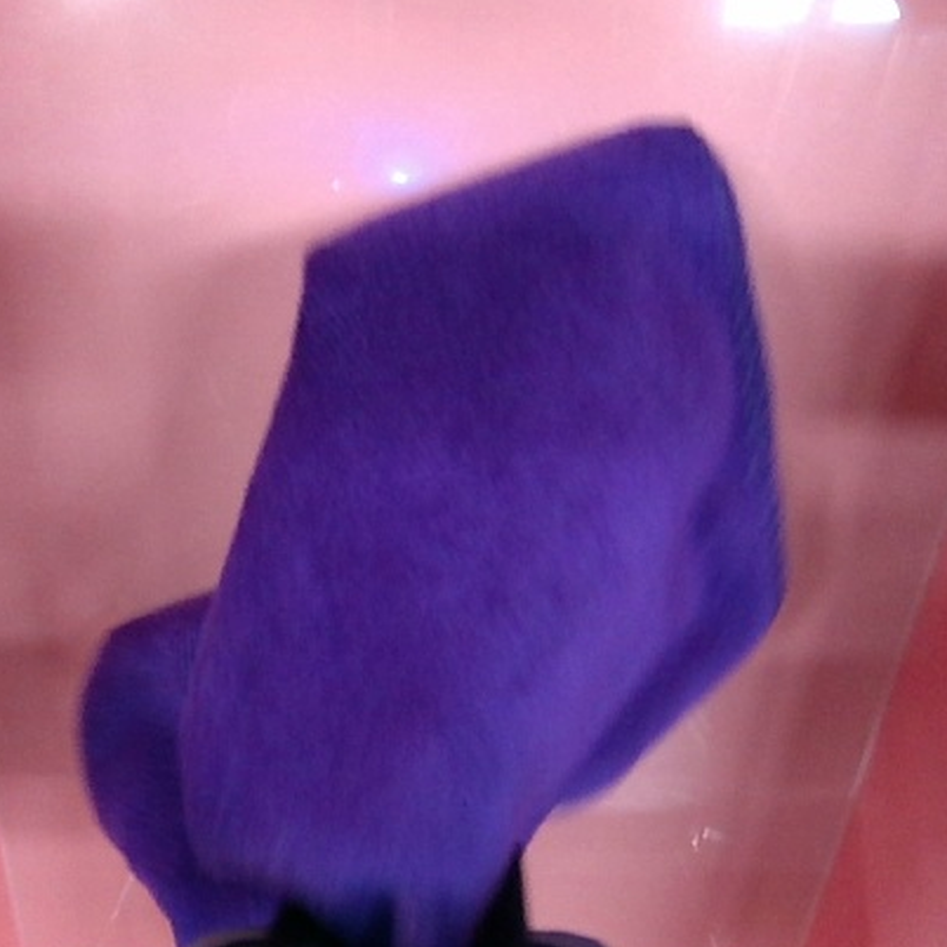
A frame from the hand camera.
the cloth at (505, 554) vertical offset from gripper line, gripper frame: 64 mm up.
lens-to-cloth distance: 140 mm.
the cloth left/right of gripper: Right.
